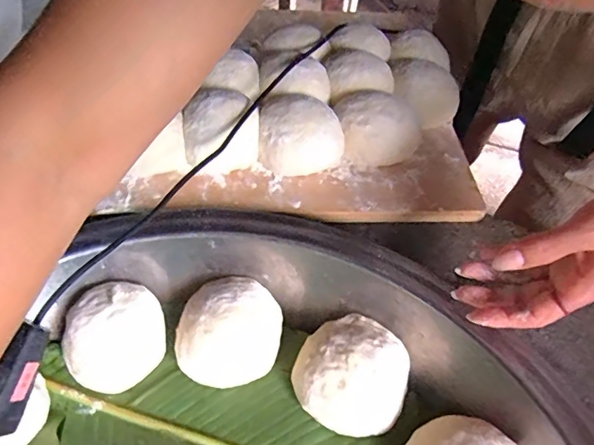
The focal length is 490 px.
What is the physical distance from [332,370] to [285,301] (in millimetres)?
95

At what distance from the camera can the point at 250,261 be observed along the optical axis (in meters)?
0.459

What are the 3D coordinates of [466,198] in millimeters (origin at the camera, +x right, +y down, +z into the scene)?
(174, -25, 498)

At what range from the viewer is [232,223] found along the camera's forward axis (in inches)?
17.92

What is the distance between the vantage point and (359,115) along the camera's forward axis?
1.632ft

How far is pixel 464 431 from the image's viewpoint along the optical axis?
37.4 centimetres

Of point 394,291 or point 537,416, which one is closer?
point 537,416

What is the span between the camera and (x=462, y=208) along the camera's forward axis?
487 millimetres

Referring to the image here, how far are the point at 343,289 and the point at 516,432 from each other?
0.588 feet

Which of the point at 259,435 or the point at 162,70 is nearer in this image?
the point at 162,70

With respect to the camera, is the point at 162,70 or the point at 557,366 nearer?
the point at 162,70

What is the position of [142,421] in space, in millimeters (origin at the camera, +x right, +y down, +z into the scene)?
(-129, 166, 407)

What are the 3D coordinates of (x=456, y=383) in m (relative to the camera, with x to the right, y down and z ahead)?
(0.137, 0.138, 0.417)

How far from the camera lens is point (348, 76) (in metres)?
0.535

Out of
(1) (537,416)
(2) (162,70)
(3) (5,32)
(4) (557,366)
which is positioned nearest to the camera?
(2) (162,70)

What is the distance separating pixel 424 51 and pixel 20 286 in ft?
1.700

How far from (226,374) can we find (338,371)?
97mm

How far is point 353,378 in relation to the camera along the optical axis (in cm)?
40.1

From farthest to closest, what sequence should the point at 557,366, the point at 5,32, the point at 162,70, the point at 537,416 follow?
the point at 5,32, the point at 557,366, the point at 537,416, the point at 162,70

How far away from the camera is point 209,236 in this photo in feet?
1.473

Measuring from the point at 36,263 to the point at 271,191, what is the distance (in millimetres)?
266

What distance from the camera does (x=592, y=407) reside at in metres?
0.384

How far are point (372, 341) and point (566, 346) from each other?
167 mm
